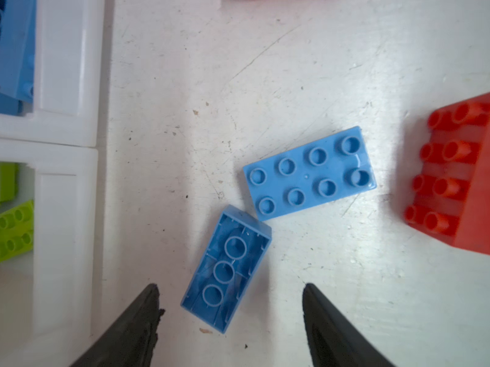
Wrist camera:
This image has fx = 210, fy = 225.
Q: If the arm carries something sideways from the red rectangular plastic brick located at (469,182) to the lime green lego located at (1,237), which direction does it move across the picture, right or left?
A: Left.
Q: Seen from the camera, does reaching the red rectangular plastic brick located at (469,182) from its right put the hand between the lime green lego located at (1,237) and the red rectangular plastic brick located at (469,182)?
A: No.
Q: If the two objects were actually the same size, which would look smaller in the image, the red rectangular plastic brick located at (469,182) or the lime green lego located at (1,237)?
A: The lime green lego.
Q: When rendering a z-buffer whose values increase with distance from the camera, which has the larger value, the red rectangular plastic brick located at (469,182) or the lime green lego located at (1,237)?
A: The lime green lego.
